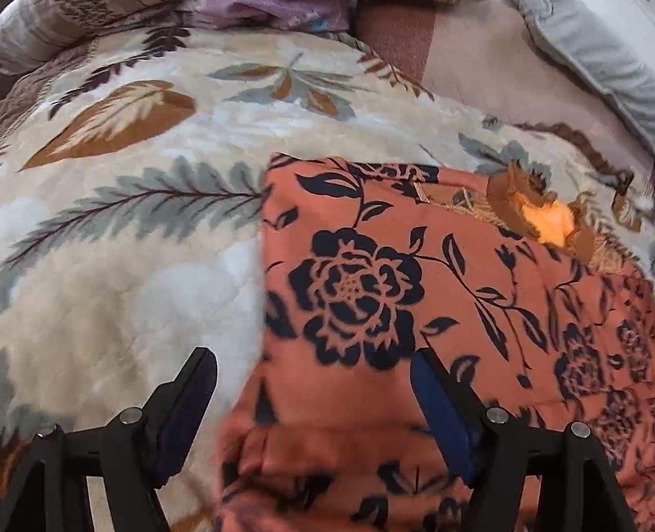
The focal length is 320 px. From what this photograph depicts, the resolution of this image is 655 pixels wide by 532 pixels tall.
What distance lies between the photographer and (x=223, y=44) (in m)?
0.246

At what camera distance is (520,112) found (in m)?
0.365

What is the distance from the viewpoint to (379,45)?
0.332 meters

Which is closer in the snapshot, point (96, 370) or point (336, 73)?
point (96, 370)

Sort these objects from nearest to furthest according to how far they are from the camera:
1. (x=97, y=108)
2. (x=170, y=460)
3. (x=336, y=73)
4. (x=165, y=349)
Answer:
(x=170, y=460), (x=165, y=349), (x=97, y=108), (x=336, y=73)

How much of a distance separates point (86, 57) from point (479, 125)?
1.414 ft

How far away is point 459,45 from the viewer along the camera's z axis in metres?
0.324

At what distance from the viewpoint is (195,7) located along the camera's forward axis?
0.255 metres

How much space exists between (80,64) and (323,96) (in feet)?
0.859

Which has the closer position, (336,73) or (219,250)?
(219,250)

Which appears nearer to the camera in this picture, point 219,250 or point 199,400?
point 199,400

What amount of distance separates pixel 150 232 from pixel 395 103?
0.230 m

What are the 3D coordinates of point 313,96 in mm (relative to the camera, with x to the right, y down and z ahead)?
(-9, -132, 222)

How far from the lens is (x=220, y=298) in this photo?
12.2 centimetres

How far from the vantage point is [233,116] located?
0.186m

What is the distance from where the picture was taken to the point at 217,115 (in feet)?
0.599

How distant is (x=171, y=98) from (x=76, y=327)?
6.66 inches

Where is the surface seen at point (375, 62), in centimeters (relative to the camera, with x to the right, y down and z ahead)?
(5.6, -22.7, 29.8)

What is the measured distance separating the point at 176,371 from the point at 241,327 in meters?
0.031

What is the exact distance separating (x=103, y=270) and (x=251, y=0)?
1.109ft

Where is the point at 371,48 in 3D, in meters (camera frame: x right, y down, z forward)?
(0.059, -0.275, 0.331)

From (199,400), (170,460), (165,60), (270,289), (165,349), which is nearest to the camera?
(170,460)

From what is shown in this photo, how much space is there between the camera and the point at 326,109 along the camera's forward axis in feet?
0.707
